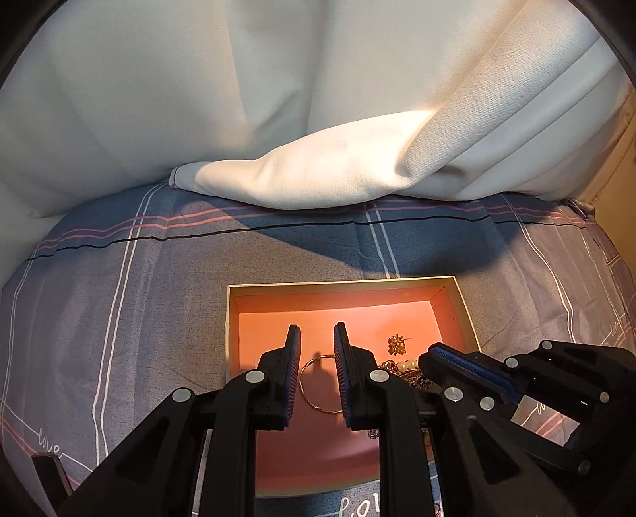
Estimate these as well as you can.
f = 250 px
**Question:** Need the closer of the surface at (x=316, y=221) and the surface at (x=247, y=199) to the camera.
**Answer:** surface at (x=247, y=199)

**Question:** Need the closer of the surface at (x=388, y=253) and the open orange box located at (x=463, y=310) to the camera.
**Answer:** open orange box located at (x=463, y=310)

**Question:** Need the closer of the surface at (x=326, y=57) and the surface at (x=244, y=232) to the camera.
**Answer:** surface at (x=326, y=57)

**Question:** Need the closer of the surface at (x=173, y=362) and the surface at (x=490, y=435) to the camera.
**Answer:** surface at (x=490, y=435)

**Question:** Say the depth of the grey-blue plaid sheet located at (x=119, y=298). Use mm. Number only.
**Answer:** 205

